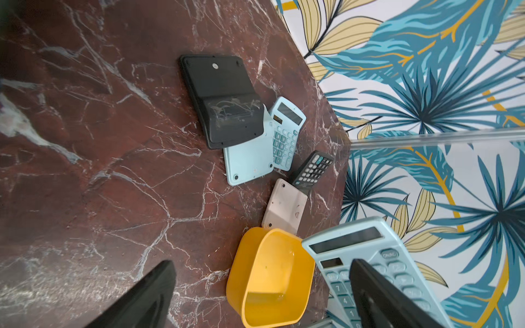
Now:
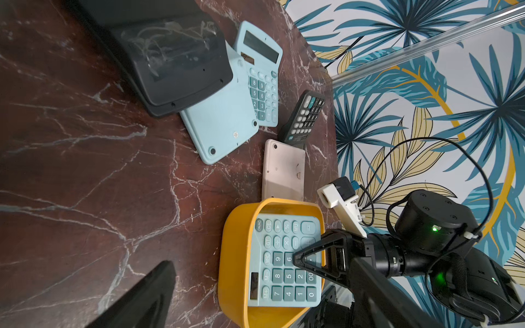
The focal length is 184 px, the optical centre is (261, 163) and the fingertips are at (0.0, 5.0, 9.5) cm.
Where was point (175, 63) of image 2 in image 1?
[230, 121]
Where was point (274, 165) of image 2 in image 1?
[279, 200]
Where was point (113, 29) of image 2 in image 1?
[205, 100]
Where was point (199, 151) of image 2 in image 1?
[227, 175]
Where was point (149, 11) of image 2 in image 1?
[225, 90]
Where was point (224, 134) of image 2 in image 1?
[246, 167]
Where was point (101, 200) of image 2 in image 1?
[165, 188]
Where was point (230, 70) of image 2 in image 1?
[262, 128]
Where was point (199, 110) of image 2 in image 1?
[235, 148]
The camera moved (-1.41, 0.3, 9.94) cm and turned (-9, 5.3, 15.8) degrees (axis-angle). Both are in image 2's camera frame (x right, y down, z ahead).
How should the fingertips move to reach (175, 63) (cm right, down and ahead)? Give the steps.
Match in image 1: (230, 121)
Lens distortion: small
With the camera's turn undone = (230, 121) rotated by (9, -5.3, -15.8) degrees = (195, 102)
Parallax in y = 102 - 63 = 39 px
Pixels from centre = 102 - 163 = -61 px
Depth = (focal length * move down - pixels from centre * move ahead) / parallax = (184 * 0.3 - (-61) * 9.94) / 39 = (55.2 - (-606.34)) / 39 = 661.54 / 39 = 17.0 cm
Right of the camera ≈ -8.0 cm
Down from the camera ≈ -8.7 cm
Offset = (right, down, depth) - fingertips = (-8.0, -8.7, 17.0) - (0.0, 5.0, 9.5) = (-8.0, -13.7, 7.5) cm
If I closed now, would that point be between the fingertips? no
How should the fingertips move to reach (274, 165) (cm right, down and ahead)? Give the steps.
Match in image 1: (279, 200)
Lens distortion: small
With the camera's turn undone = (279, 200) rotated by (9, -5.3, -15.8) degrees = (267, 167)
Parallax in x = 267 - 274 = -7 px, too small to triangulate
Depth ≈ 35.4 cm
Right of the camera = (x - centre x) * depth / focal length = (274 - 261) * 35.4 / 184 = 2.5 cm
Down from the camera = (y - centre y) * depth / focal length = (165 - 163) * 35.4 / 184 = 0.4 cm
Offset = (right, down, depth) - fingertips = (2.5, 0.4, 35.4) - (0.0, 5.0, 9.5) = (2.5, -4.6, 25.9) cm
If I closed now, would that point be between the fingertips? no
